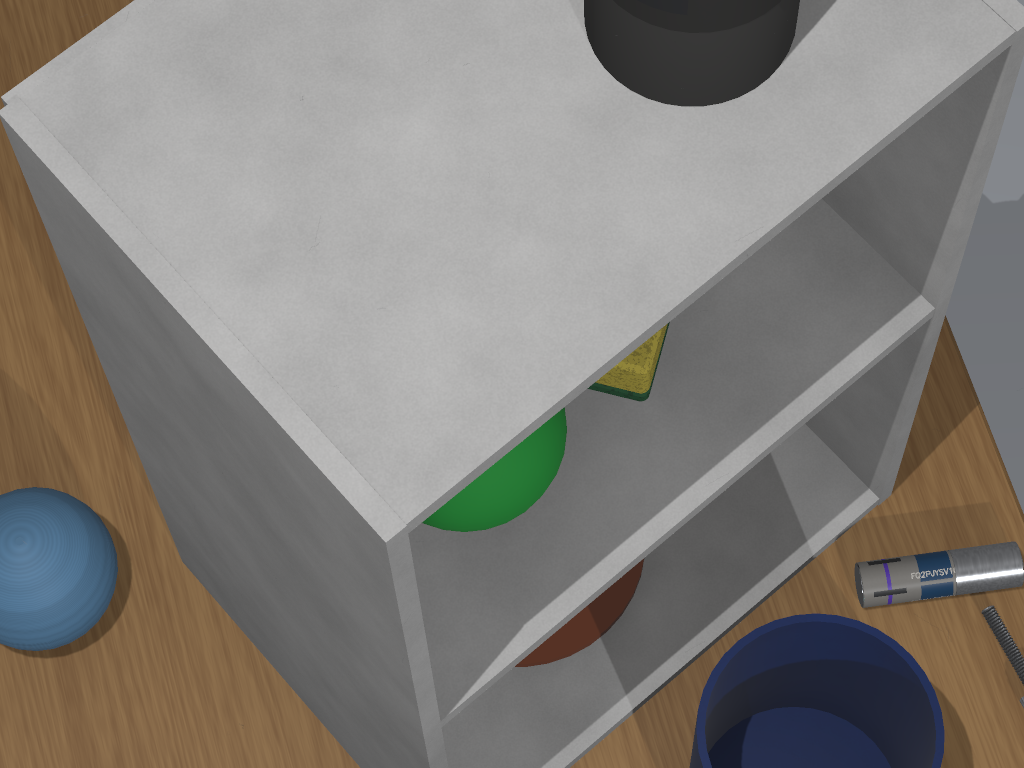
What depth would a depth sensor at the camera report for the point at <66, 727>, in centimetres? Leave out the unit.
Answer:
106.6
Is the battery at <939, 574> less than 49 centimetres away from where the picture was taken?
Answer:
no
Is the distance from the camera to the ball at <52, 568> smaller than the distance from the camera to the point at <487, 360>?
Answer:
no
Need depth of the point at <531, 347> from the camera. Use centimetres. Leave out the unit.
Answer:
71.4
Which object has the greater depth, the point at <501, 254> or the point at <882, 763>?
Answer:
point at <882, 763>
